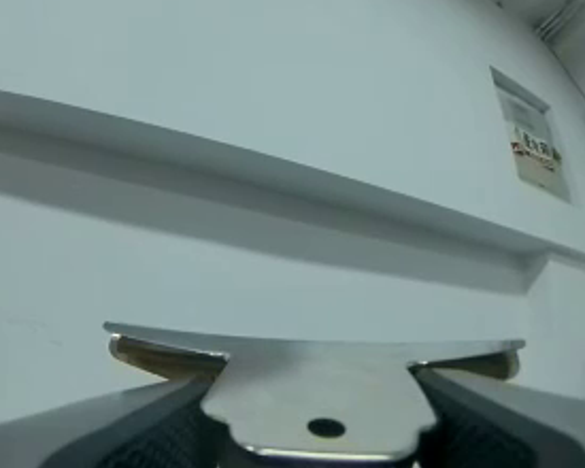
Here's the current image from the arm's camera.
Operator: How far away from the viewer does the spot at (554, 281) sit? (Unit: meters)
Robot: 0.892 meters
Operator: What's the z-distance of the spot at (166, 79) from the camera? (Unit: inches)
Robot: 22.4 inches
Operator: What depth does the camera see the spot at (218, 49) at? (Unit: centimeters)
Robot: 62.9 centimeters
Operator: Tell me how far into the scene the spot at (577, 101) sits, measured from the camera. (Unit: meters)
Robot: 1.348 meters
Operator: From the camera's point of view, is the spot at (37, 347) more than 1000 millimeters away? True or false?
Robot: false
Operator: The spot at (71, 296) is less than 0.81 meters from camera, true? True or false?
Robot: true
